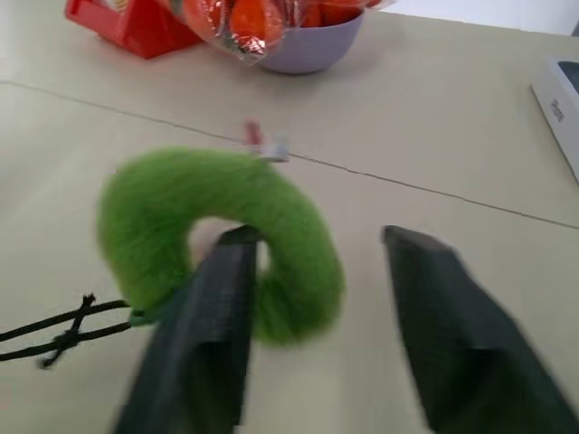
In the real scene, the surface at x=147, y=43 and the surface at x=564, y=240 are separated by 40.8 cm, point to point.
The surface at x=479, y=226 sits 21.5 cm from the camera.
The surface at x=157, y=188 lies at a distance from the surface at x=229, y=193 of about 1.9 cm.
The camera sees the surface at x=147, y=43 at a depth of 38.2 cm.
